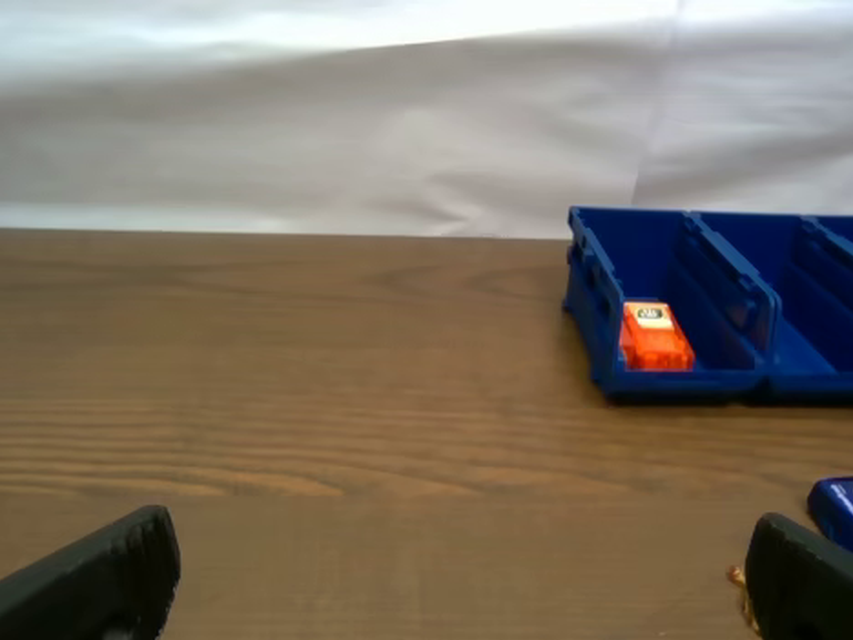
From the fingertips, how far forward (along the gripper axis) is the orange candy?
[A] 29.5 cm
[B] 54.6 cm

A

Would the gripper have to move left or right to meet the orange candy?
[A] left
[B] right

B

